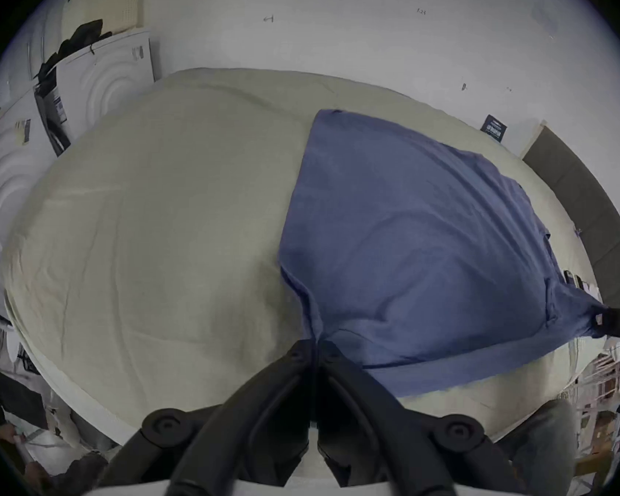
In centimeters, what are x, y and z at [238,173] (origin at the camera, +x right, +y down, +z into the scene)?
(-9.1, -9.5, 24.8)

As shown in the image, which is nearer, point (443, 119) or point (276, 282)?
point (276, 282)

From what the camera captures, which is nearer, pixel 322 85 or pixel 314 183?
pixel 314 183

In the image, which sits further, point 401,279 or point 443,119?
point 443,119

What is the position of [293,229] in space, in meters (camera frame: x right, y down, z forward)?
(-0.017, -0.019, 0.212)

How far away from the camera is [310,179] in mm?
253

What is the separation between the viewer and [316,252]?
0.205 metres

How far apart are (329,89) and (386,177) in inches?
18.95

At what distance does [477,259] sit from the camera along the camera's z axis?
22.7 cm

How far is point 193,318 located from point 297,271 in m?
0.105

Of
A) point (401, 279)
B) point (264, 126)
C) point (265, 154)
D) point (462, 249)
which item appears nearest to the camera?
point (401, 279)

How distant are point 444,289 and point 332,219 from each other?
0.152 meters

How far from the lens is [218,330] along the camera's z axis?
157 mm

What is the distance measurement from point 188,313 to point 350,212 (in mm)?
198

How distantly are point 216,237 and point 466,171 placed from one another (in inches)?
17.82

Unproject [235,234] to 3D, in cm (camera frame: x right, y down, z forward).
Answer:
(-7.5, -1.3, 20.1)

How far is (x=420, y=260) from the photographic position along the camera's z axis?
0.712 feet

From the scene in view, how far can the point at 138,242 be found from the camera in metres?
0.183

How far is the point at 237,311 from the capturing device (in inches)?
6.55

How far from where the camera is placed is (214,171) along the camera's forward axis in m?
0.247

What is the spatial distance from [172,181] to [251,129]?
0.532ft

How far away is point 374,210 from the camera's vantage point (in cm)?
24.3

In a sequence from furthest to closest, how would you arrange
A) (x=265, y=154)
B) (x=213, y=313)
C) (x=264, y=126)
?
(x=264, y=126) > (x=265, y=154) > (x=213, y=313)
